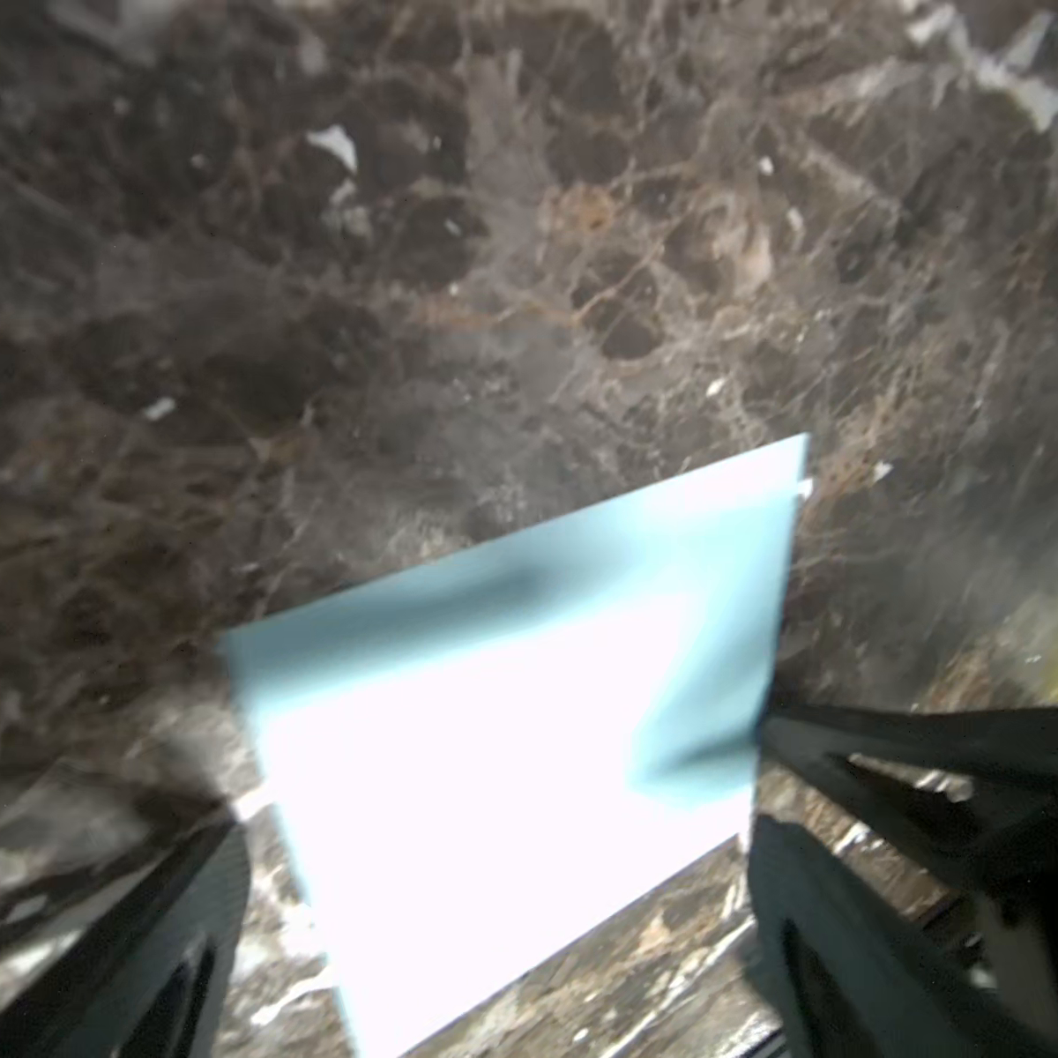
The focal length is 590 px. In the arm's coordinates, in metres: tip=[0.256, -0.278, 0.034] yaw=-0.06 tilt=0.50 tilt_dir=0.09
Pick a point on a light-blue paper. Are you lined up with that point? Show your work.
Light-blue paper: pixel (500, 714)
Spot straight below the gripper: (442, 759)
Error right in the image ≈ 0.013 m
Error up in the image ≈ 0.006 m
Image right, in the arm's axes = (cos(yaw), sin(yaw)) = (cos(-0.06), sin(-0.06)) = (0.998, -0.060)
Image up, in the arm's axes = (-sin(yaw), cos(yaw)) = (0.060, 0.998)
Move = error right × image right + error up × image up = 0.013 × (0.998, -0.060) + 0.006 × (0.060, 0.998) = (0.013, 0.005) m
Target = tip + move = (0.256, -0.278) + (0.013, 0.005) = (0.269, -0.273) m
Distance to move = √(0.013² + 0.005²) = 0.014 m
Lined up (within 0.02 m)? 0.014 < 0.02, so yes
